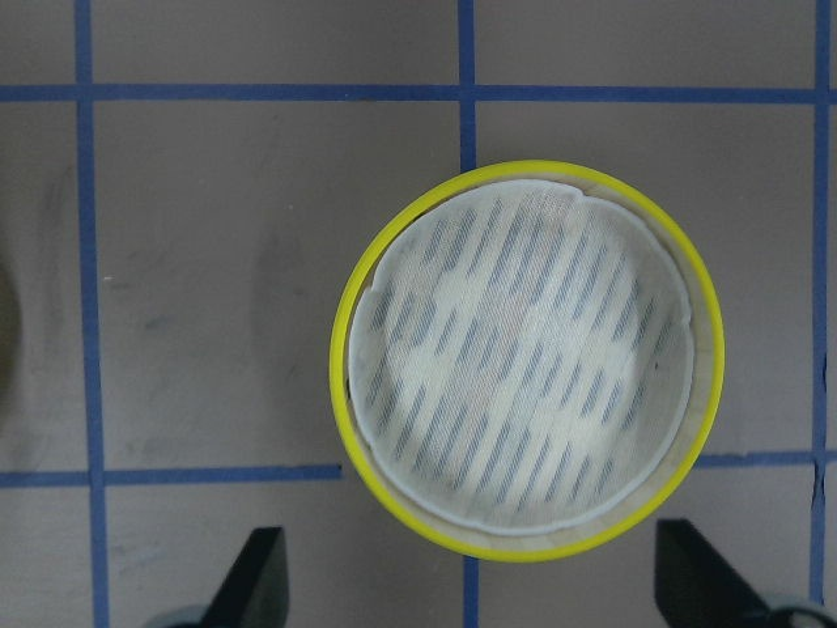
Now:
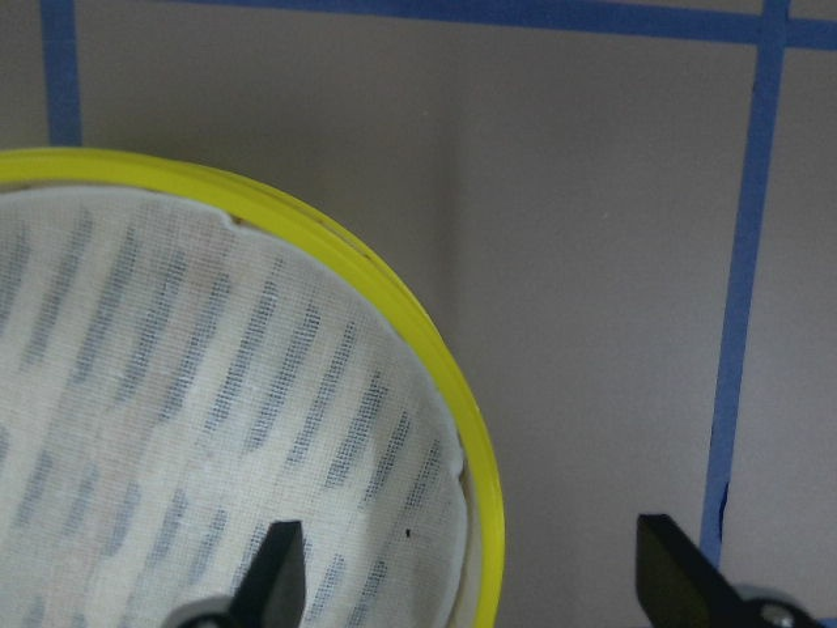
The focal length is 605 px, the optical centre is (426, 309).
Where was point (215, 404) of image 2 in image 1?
[559, 293]
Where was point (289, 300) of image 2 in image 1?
[597, 237]
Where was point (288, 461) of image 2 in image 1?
[595, 323]
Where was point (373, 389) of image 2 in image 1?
[636, 283]
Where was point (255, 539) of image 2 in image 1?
[577, 369]
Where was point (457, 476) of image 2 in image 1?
[687, 324]
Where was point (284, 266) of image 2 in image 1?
[594, 219]
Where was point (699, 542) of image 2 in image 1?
[812, 390]
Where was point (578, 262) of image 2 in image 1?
[729, 223]
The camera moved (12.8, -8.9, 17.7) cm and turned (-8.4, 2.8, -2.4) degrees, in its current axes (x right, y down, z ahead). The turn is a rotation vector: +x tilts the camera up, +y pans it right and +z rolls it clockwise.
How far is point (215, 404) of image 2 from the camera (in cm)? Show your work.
In image 1: (559, 293)
Lens distortion: small
Without the rotation = (559, 293) rotated by (8.4, -2.8, 2.4) degrees = (532, 209)
Shift in x = 532 - 215 = 317 px
Pixels from centre = 532 - 426 = 106 px
Depth = (focal length × move right - pixels from centre × move ahead) / shift = (605 × 12.8 - 106 × 17.7) / 317 = (7744 - 1876.2) / 317 = 5867.8 / 317 = 18.5 cm
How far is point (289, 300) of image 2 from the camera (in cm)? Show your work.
In image 1: (597, 237)
Lens distortion: small
Without the rotation = (597, 237) rotated by (8.4, -2.8, 2.4) degrees = (574, 153)
Shift in x = 574 - 289 = 285 px
Pixels from centre = 574 - 426 = 148 px
Depth = (focal length × move right - pixels from centre × move ahead) / shift = (605 × 12.8 - 148 × 17.7) / 285 = (7744 - 2619.6) / 285 = 5124.4 / 285 = 18.0 cm
